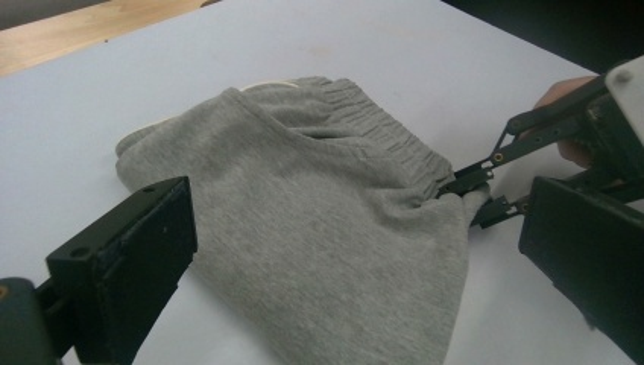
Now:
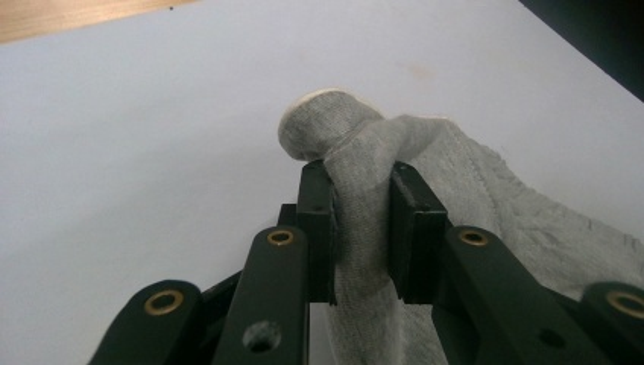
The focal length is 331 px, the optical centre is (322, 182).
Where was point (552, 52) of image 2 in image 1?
[441, 18]
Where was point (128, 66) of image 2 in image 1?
[75, 85]
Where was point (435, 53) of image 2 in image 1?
[332, 36]
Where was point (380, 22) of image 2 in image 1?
[283, 22]
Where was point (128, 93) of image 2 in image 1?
[77, 103]
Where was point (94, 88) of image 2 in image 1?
[50, 104]
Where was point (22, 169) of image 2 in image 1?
out of view
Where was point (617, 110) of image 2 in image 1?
[503, 52]
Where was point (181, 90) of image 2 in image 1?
[119, 95]
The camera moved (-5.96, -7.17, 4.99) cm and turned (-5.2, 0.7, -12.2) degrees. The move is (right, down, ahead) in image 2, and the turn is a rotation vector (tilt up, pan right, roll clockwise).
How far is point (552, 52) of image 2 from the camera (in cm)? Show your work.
Match in image 1: (441, 18)
Lens distortion: small
With the camera's turn undone = (441, 18) rotated by (5.2, -0.7, 12.2) degrees = (478, 10)
Disparity in x = 478 − 552 = -74 px
Pixels from centre = 478 − 322 = 156 px
Depth = (focal length × move right − pixels from centre × move ahead) ÷ disparity = (331 × (-5.96) − 156 × 4.99) ÷ (-74) = (-1972.76 − 778.44) ÷ (-74) = -2751.2 ÷ (-74) = 37.2 cm
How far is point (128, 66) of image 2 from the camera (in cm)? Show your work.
Match in image 1: (75, 85)
Lens distortion: small
With the camera's turn undone = (75, 85) rotated by (5.2, -0.7, 12.2) degrees = (90, -3)
Disparity in y = -3 − 66 = -69 px
Pixels from centre = -3 − 182 = -185 px
Depth = (focal length × move down − pixels from centre × move ahead) ÷ disparity = (331 × (-7.17) − (-185) × 4.99) ÷ (-69) = (-2373.27 − (-923.15)) ÷ (-69) = -1450.12 ÷ (-69) = 21.0 cm
